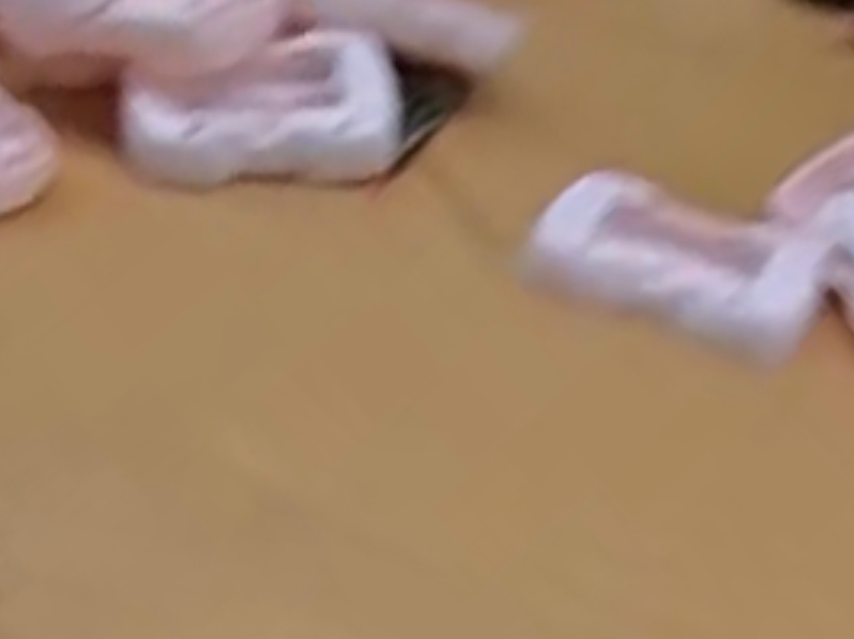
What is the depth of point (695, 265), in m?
0.551
